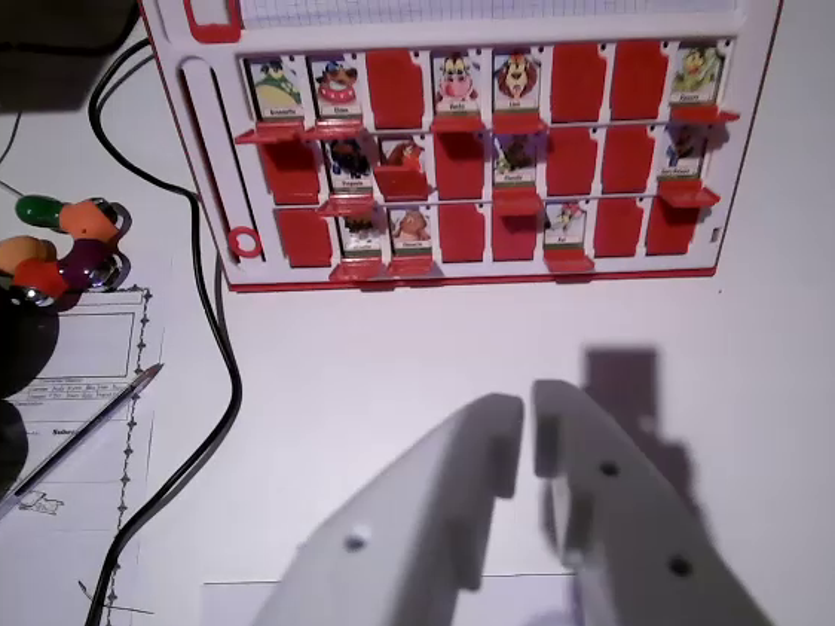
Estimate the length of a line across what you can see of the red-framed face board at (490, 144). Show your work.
Physical span ~ 30.1 cm
Endpoints: (184, 144), (745, 144)
Span in the image = 745 - 184 = 561 px
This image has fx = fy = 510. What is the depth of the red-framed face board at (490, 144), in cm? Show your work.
Distance from the camera = focal length * physical span / span in the image = 510 * 30.1 / 561 = 27.4 cm
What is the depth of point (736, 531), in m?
0.30
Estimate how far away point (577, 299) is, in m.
0.33
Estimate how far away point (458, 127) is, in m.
0.27
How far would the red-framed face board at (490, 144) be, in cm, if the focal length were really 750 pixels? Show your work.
Distance from the camera = focal length * physical span / span in the image = 750 * 30.1 / 561 = 40.2 cm
